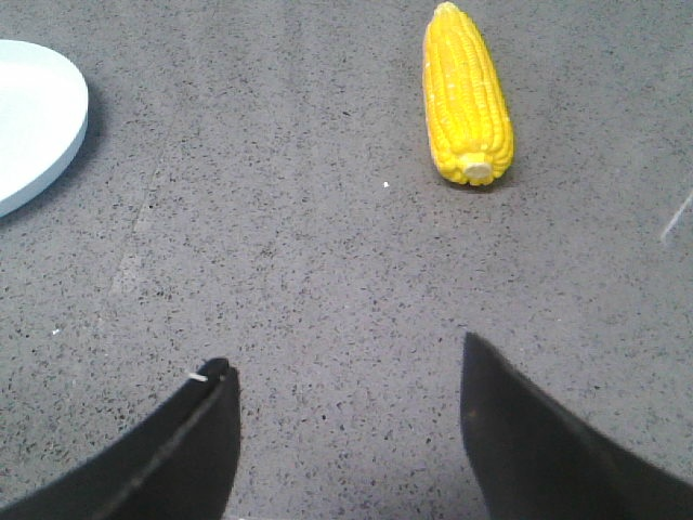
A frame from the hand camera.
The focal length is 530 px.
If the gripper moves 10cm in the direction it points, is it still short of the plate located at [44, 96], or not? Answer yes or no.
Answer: Yes.
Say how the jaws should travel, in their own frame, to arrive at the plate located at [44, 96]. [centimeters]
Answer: Left: 22.2cm, up: 3.6cm, forward: 30.4cm.
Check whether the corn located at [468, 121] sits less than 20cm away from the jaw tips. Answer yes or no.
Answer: No.
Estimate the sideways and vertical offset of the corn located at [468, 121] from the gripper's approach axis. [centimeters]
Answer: Right: 7.2cm, up: 2.8cm.
